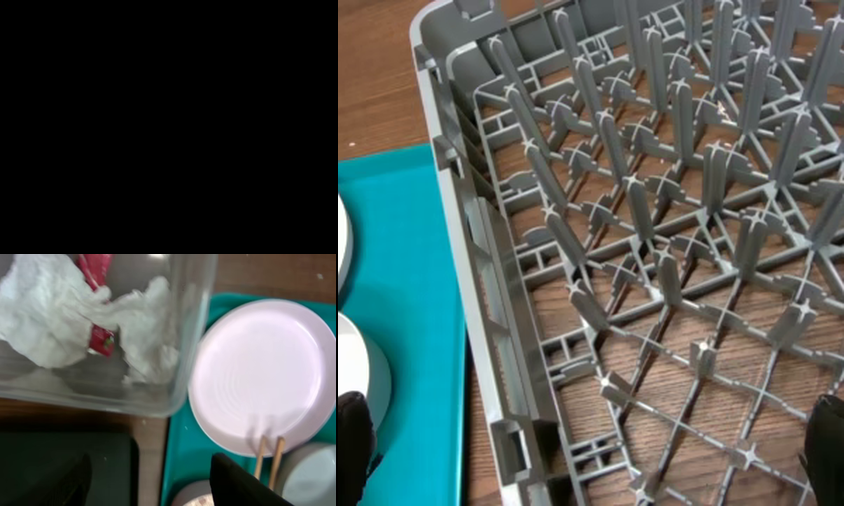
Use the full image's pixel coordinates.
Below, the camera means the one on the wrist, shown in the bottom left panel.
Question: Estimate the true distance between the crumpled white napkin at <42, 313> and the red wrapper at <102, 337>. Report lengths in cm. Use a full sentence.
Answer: Going straight from the crumpled white napkin at <42, 313> to the red wrapper at <102, 337> covers 6.0 cm.

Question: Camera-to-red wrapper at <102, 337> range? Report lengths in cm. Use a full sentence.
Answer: From where the picture was taken, the red wrapper at <102, 337> is about 23.1 cm away.

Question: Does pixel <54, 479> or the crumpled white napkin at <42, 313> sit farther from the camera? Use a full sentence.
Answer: Looking at pixel <54, 479> and the crumpled white napkin at <42, 313>, the one further back is the crumpled white napkin at <42, 313>.

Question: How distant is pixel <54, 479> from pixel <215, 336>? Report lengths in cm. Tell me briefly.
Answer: The straight-line distance between pixel <215, 336> and pixel <54, 479> is 22.5 cm.

